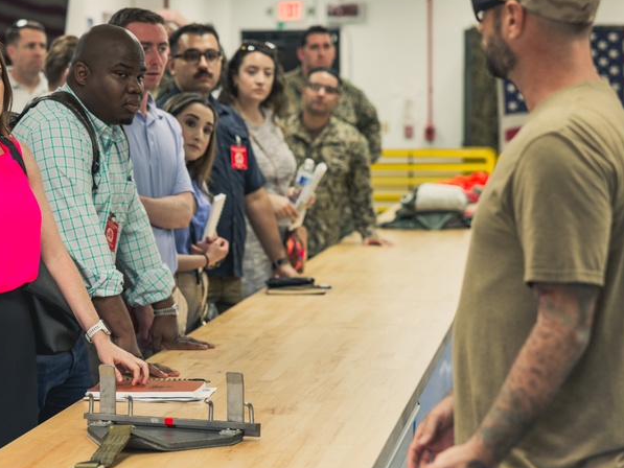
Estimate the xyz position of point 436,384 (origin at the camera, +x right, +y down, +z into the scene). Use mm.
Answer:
(394, 478, 3759)

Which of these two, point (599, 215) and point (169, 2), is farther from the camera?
point (169, 2)

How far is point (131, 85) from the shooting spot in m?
2.88

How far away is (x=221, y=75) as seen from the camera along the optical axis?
15.8 ft

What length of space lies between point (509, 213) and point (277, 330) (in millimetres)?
1866

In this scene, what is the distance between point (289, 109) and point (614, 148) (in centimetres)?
373

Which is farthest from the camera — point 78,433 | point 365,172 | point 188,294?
point 365,172

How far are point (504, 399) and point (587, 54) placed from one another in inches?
20.8

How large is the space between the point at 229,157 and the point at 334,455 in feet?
7.63

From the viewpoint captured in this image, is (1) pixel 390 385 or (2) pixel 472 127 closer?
(1) pixel 390 385

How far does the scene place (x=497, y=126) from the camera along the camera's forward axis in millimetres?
12198

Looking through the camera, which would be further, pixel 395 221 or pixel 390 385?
pixel 395 221

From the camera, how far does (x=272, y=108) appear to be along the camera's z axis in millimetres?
4915

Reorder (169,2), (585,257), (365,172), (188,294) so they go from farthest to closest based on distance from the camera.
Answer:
(169,2) → (365,172) → (188,294) → (585,257)

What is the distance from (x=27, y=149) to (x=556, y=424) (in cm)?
147

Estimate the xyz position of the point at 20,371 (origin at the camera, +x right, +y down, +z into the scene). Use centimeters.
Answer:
(-64, 30, 259)

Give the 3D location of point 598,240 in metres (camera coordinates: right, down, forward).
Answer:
(0.38, 0.01, 1.59)

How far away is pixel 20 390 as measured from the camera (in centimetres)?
259

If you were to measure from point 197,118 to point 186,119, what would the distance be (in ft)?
0.12

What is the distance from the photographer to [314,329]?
352cm

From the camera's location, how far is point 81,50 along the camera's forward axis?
2885 millimetres

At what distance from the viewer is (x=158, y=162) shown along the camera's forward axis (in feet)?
11.7

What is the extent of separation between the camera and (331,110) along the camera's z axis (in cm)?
571
